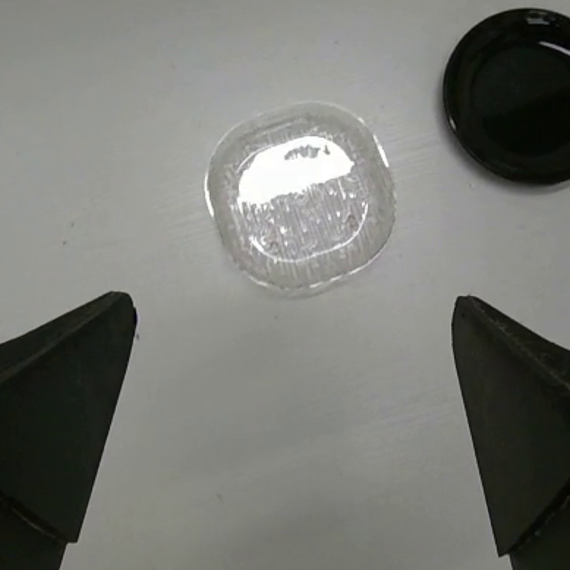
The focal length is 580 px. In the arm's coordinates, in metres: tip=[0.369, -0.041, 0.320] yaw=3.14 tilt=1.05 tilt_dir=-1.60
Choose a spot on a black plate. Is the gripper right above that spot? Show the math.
Black plate: pixel (534, 87)
Going straight down, the gripper lands at: (288, 327)
Gap right in the image ≈ 0.202 m
Gap up in the image ≈ 0.197 m
Image right, in the arm's axes = (cos(yaw), sin(yaw)) = (cos(3.14), sin(3.14)) = (-1.000, 0.002)
Image up, in the arm's axes = (-sin(yaw), cos(yaw)) = (-0.002, -1.000)
Move = gap right × image right + gap up × image up = 0.202 × (-1.000, 0.002) + 0.197 × (-0.002, -1.000) = (-0.202, -0.197) m
Target = tip + move = (0.369, -0.041) + (-0.202, -0.197) = (0.167, -0.238) m
Length of the move = √((-0.202)² + (-0.197)²) = 0.282 m
Lined up (within 0.02 m)? 0.282 ≥ 0.02, so no
